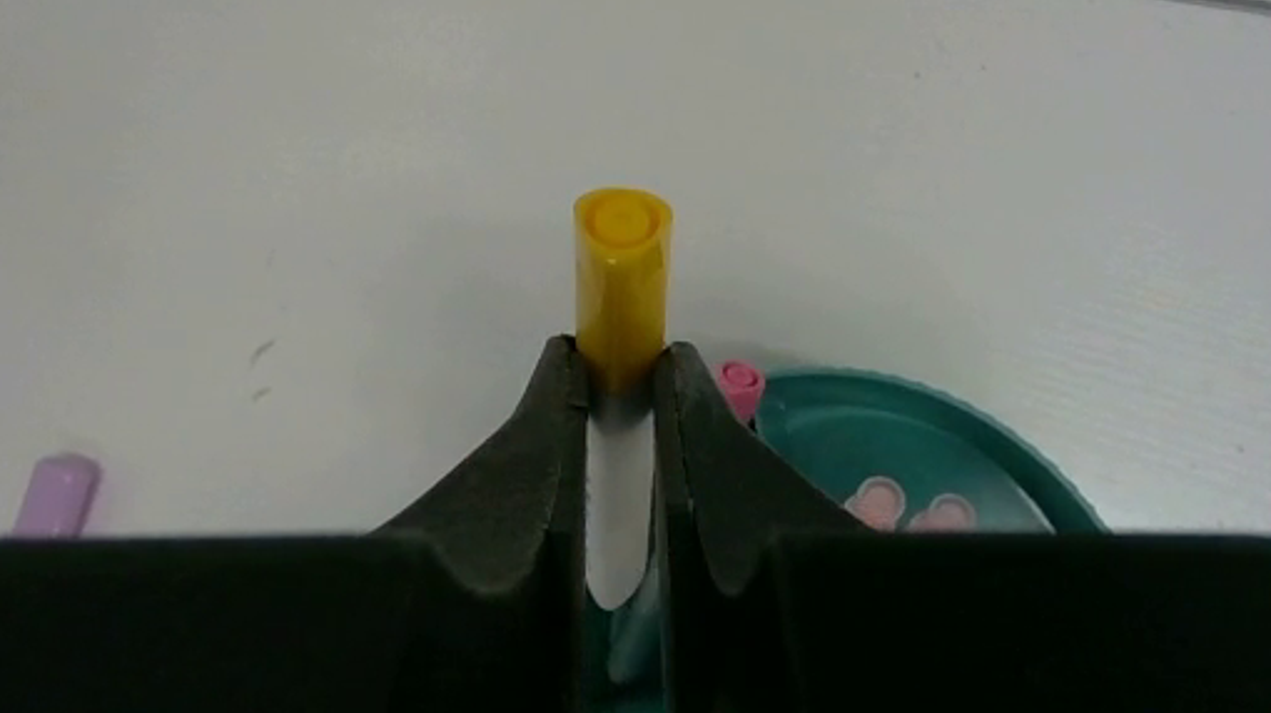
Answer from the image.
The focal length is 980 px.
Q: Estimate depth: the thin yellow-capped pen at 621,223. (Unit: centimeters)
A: 12.1 cm
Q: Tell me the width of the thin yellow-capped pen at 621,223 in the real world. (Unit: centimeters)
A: 1.2 cm
